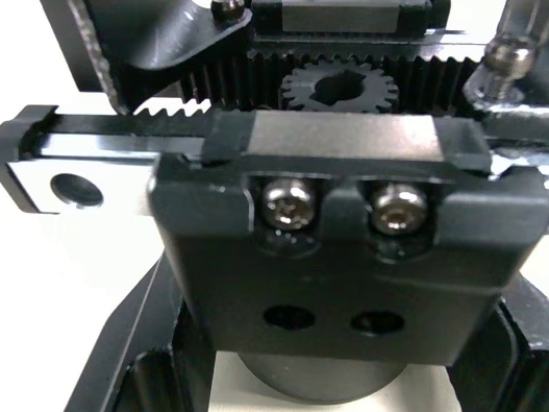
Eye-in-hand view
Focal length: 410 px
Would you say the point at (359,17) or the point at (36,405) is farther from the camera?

The point at (36,405) is deeper.

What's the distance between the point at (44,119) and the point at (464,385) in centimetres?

approx 7.8 centimetres

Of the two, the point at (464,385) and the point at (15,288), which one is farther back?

I'd go with the point at (15,288).

